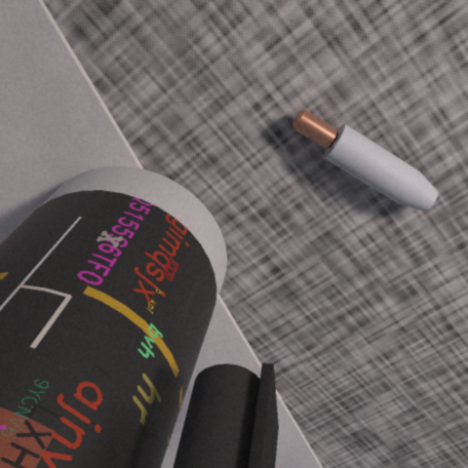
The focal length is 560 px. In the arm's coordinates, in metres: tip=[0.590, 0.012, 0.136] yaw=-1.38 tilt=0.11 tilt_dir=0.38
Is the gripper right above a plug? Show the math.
Plug: at (369, 162)
Where the gripper would land: (372, 228)
Gap right in the image ≈ -0.002 m
Gap up in the image ≈ 0.024 m
Image right, in the arm's axes = (cos(yaw), sin(yaw)) = (cos(-1.38), sin(-1.38)) = (0.190, -0.982)
Image up, in the arm's axes = (-sin(yaw), cos(yaw)) = (0.982, 0.190)
Move = gap right × image right + gap up × image up = -0.002 × (0.190, -0.982) + 0.024 × (0.982, 0.190) = (0.023, 0.007) m
New position = tip + move = (0.590, 0.012) + (0.023, 0.007) = (0.613, 0.019) m
Length of the move = √(0.023² + 0.007²) = 0.024 m
Lined up (within 0.02 m)? 0.024 ≥ 0.02, so no
